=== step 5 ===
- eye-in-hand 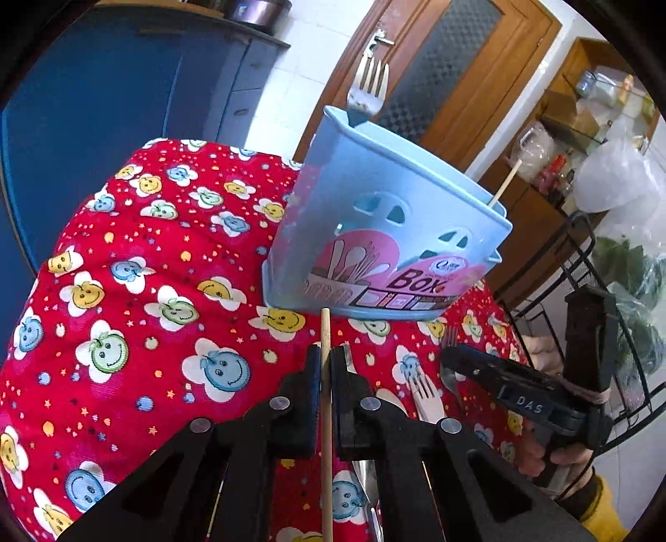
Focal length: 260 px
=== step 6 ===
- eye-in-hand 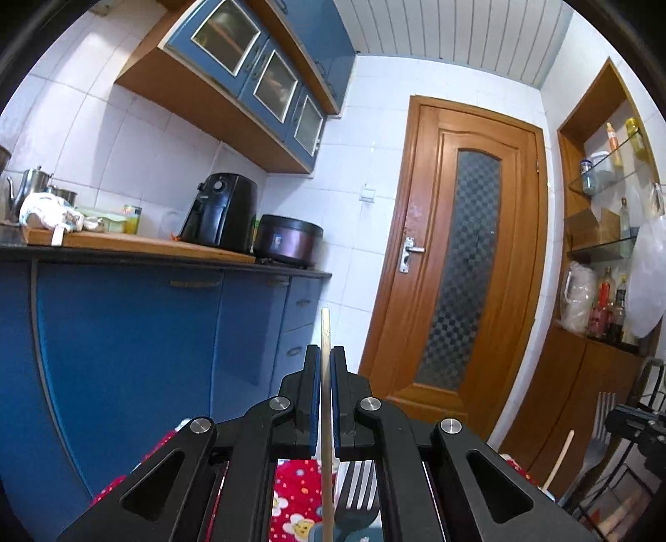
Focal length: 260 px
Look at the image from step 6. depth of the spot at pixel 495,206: 109 centimetres
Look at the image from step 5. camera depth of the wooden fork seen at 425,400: 18 centimetres
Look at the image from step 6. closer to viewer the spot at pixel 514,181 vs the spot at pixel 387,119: the spot at pixel 514,181
